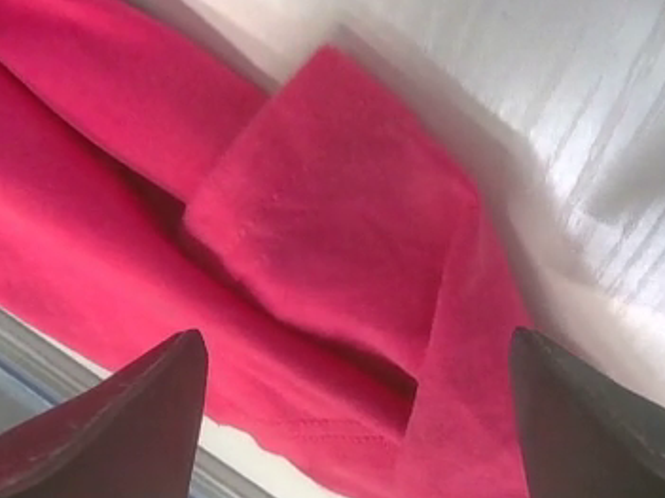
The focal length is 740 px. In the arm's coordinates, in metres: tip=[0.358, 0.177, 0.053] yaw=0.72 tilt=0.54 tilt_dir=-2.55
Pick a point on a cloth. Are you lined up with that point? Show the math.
Cloth: at (42, 141)
Spot straight below the gripper: (401, 296)
Error right in the picture ≈ -0.091 m
Error up in the picture ≈ 0.015 m
Picture right, in the arm's axes = (cos(yaw), sin(yaw)) = (cos(0.72), sin(0.72)) = (0.752, 0.659)
Picture up, in the arm's axes = (-sin(yaw), cos(yaw)) = (-0.659, 0.752)
Move = error right × picture right + error up × picture up = -0.091 × (0.752, 0.659) + 0.015 × (-0.659, 0.752) = (-0.078, -0.049) m
Target = tip + move = (0.358, 0.177) + (-0.078, -0.049) = (0.280, 0.128) m
Length of the move = √((-0.078)² + (-0.049)²) = 0.092 m
Lined up (within 0.02 m)? 0.092 ≥ 0.02, so no
